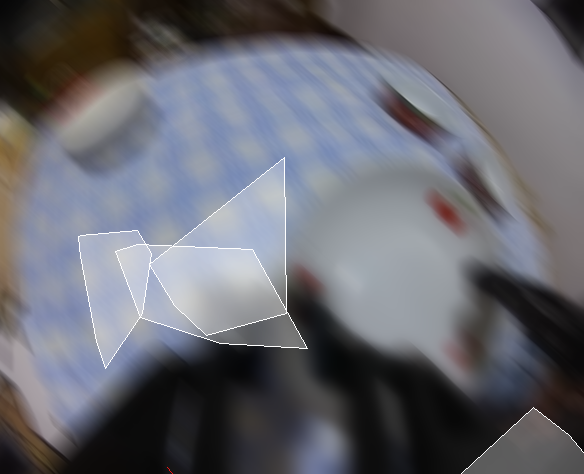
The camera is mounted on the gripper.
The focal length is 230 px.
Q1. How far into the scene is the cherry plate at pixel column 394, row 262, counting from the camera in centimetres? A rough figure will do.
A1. 15 cm.

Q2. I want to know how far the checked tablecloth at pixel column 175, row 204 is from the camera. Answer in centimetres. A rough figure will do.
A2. 18 cm.

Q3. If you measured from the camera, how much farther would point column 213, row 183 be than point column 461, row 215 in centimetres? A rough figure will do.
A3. 5 cm.

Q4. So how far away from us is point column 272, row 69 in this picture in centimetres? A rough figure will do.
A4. 27 cm.

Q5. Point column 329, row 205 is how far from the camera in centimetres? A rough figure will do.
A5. 13 cm.

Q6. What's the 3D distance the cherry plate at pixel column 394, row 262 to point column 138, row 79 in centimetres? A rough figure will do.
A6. 34 cm.

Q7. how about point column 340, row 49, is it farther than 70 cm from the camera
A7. No.

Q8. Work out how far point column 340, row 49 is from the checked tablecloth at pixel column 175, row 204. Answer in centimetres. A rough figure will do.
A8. 41 cm.

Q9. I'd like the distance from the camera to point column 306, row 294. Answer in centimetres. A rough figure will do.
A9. 11 cm.

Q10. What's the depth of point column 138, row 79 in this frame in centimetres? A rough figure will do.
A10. 18 cm.

